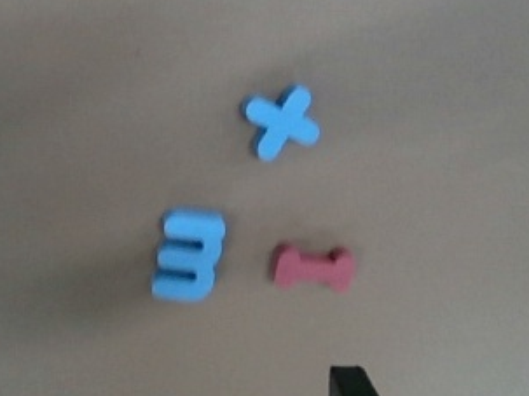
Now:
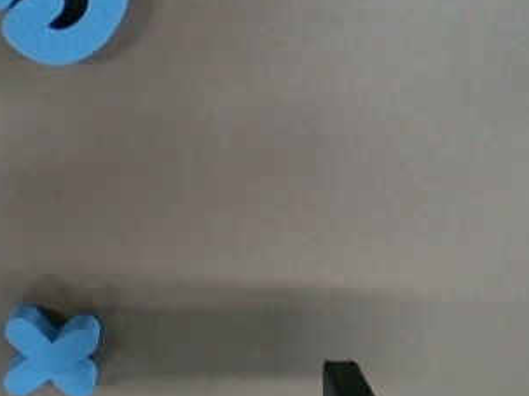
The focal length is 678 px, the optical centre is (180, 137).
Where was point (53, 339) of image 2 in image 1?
[280, 109]
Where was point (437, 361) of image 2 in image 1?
out of view
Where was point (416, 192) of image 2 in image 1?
out of view
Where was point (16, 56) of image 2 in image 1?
out of view
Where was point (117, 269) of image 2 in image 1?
[303, 41]
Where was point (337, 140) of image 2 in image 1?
out of view
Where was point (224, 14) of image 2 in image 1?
out of view
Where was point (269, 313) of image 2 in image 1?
[415, 27]
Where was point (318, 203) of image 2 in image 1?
out of view
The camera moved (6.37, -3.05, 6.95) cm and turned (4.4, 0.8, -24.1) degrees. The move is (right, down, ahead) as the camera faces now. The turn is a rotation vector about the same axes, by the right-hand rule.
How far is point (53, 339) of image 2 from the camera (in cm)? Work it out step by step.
Match in image 1: (280, 109)
Lens distortion: small
With the camera's turn undone = (280, 109) rotated by (-4.4, -0.8, 24.1) degrees = (263, 201)
Parallax in x = 263 - 53 = 210 px
Pixels from centre = 263 - 180 = 83 px
Depth = (focal length * move right - pixels from centre * move ahead) / parallax = (678 * 6.37 - 83 * 6.95) / 210 = (4318.86 - 576.85) / 210 = 3742.01 / 210 = 17.8 cm
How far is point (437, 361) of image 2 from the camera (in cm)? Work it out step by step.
Match in image 1: out of view, so can't triangulate
Depth by eye ≈ 18.1 cm
